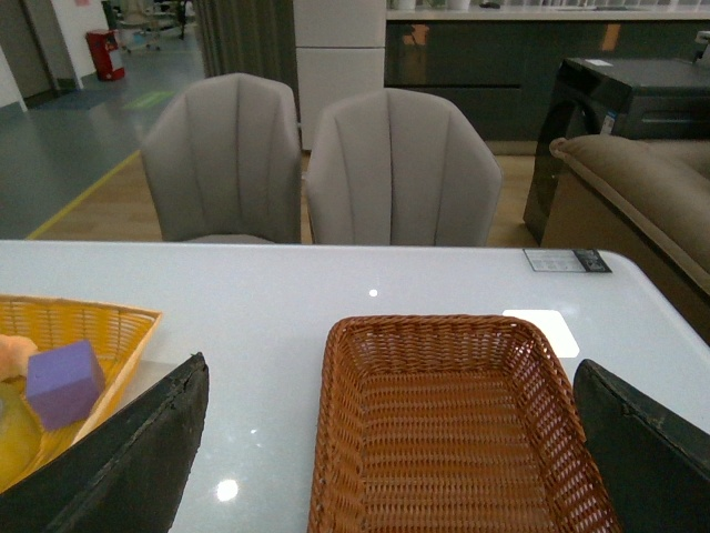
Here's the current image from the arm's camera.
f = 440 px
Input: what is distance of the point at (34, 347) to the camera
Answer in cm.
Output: 53.2
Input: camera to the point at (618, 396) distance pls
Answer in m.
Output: 0.084
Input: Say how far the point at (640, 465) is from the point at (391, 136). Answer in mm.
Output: 986
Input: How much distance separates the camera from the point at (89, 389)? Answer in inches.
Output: 18.2
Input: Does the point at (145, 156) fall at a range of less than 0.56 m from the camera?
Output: No
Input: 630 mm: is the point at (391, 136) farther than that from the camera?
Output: Yes
